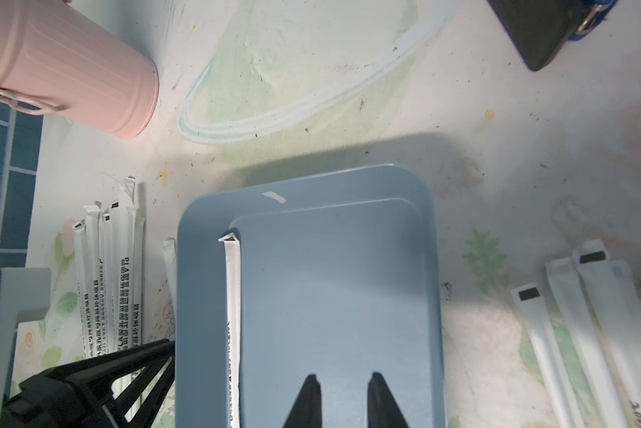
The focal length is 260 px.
Query: What's the left-right and up-down distance between where the gripper is pointing and the pink cup located at (45,59)? Use mm.
Result: left: 237 mm / up: 114 mm
Query: How far is the pink cup located at (45,59) beyond where the jaws currently end, along the gripper axis? Use mm.
Result: approx. 181 mm
